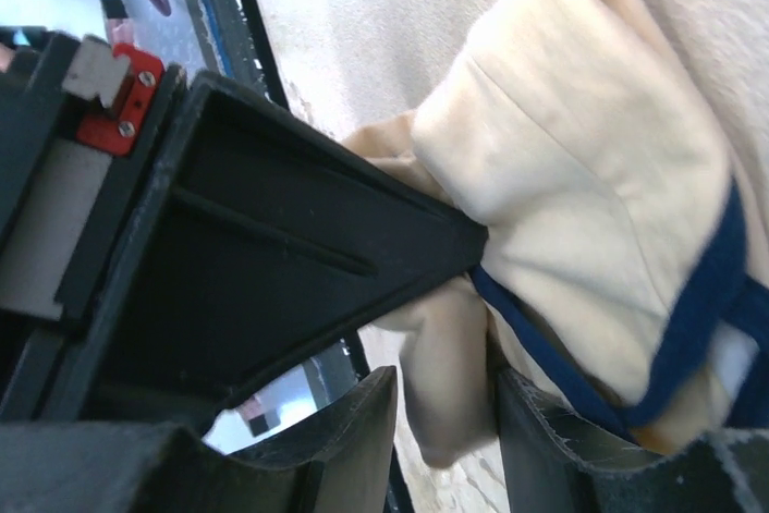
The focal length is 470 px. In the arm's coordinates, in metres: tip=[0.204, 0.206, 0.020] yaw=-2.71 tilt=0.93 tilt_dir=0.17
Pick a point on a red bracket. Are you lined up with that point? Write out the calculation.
Red bracket: pixel (129, 83)
Spot straight below the gripper: (491, 347)
Gap right in the image: about -0.014 m
Gap up in the image: about 0.090 m
Image right, in the arm's axes = (cos(yaw), sin(yaw)) = (cos(-2.71), sin(-2.71)) = (-0.908, -0.418)
Image up, in the arm's axes = (-sin(yaw), cos(yaw)) = (0.418, -0.908)
Move = gap right * image right + gap up * image up = -0.014 * (-0.908, -0.418) + 0.090 * (0.418, -0.908) = (0.050, -0.076) m
Target = tip + move = (0.204, 0.206) + (0.050, -0.076) = (0.254, 0.130) m
Distance to move = sqrt(0.050^2 + (-0.076)^2) = 0.091 m
Lined up (within 0.02 m)? 0.091 >= 0.02, so no
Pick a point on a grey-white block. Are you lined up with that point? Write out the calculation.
Grey-white block: pixel (46, 229)
Spot straight below the gripper: (491, 347)
Gap right in the image: about -0.007 m
Gap up in the image: about 0.070 m
Image right, in the arm's axes = (cos(yaw), sin(yaw)) = (cos(-2.71), sin(-2.71)) = (-0.908, -0.418)
Image up, in the arm's axes = (-sin(yaw), cos(yaw)) = (0.418, -0.908)
Move = gap right * image right + gap up * image up = -0.007 * (-0.908, -0.418) + 0.070 * (0.418, -0.908) = (0.036, -0.061) m
Target = tip + move = (0.204, 0.206) + (0.036, -0.061) = (0.240, 0.145) m
Distance to move = sqrt(0.036^2 + (-0.061)^2) = 0.071 m
Lined up (within 0.02 m)? 0.071 >= 0.02, so no
